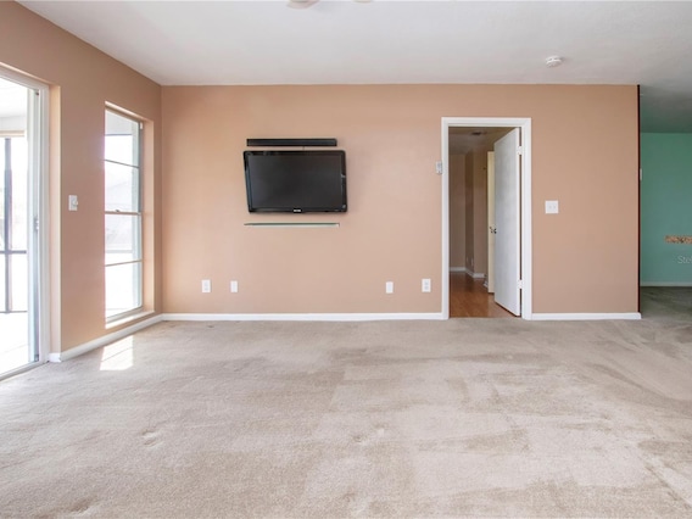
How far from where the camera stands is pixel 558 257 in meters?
4.20

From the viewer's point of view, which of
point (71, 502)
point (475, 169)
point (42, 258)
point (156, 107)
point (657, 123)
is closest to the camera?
point (71, 502)

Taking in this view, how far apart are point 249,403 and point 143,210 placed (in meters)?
2.70

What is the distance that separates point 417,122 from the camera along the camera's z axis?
4.12 meters

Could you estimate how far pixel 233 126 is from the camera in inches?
161

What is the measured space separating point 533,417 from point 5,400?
8.90ft

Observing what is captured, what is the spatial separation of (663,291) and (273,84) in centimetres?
598

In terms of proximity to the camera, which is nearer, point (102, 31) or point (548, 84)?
point (102, 31)

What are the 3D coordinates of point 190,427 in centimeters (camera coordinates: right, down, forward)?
(-71, 76, 184)

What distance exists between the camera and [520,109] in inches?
163

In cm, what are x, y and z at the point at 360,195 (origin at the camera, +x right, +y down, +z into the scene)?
(14, -64, 414)

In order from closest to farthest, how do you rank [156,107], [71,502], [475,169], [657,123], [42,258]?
[71,502] → [42,258] → [156,107] → [657,123] → [475,169]

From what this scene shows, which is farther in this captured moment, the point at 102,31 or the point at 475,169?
the point at 475,169

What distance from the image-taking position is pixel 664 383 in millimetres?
2443

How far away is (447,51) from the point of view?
11.0 feet

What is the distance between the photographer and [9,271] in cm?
277

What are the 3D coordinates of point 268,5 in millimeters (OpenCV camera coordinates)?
(-498, -1631, 2618)

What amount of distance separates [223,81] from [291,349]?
2.68 metres

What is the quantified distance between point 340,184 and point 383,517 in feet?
10.3

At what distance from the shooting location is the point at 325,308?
13.7 feet

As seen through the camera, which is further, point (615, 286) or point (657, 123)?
point (657, 123)

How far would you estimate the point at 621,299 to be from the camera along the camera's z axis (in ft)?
13.8

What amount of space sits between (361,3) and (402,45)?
73 centimetres
